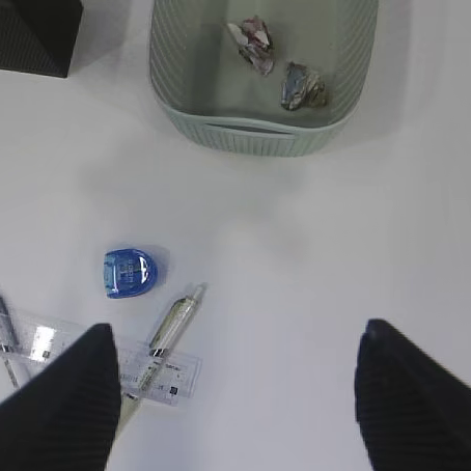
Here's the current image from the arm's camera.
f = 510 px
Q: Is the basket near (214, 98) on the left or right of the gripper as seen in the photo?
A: The basket? left.
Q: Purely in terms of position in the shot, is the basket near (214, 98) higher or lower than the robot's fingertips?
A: In the shot, the basket near (214, 98) appears higher than the robot's fingertips.
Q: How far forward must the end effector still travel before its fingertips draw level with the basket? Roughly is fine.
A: Estimated 14 in.
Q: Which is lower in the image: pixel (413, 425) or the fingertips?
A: In the image, pixel (413, 425) appears lower than the fingertips.
